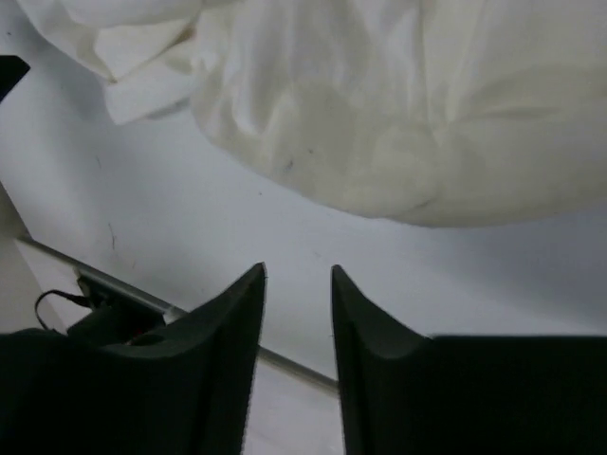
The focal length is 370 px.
Q: Which of these two is further from the camera: the spot at [501, 244], the spot at [296, 131]?
A: The spot at [296, 131].
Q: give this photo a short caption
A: gripper above rumpled cream fabric
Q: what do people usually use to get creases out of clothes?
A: an iron or a steamer
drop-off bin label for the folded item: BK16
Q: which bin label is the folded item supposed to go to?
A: BK16
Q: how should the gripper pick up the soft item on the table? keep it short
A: pinch an edge and lift gently
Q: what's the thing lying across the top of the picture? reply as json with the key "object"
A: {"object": "cream-coloured cloth"}
